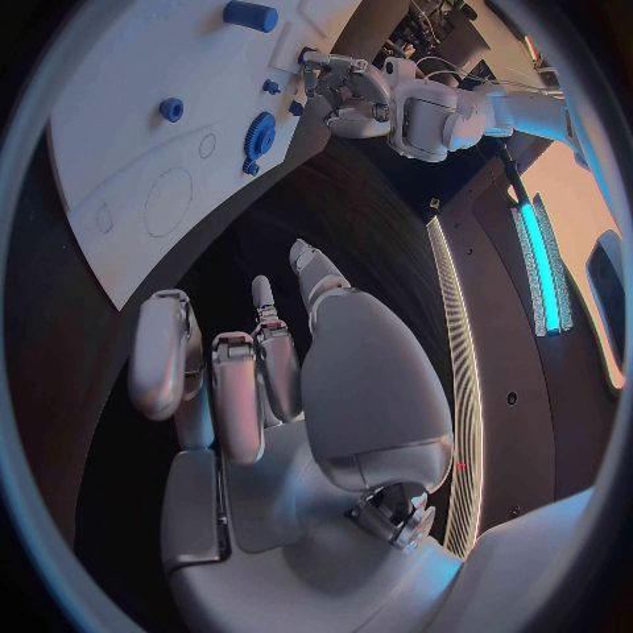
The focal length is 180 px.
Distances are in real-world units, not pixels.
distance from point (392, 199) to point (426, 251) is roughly 26 inches
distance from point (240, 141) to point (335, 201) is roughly 43 inches
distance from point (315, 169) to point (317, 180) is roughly 5 inches
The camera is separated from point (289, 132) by 11 inches.
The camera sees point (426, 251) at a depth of 74 inches.
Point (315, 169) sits 47 inches from the camera.
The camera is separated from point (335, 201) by 45 inches.
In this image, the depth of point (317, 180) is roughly 45 inches.
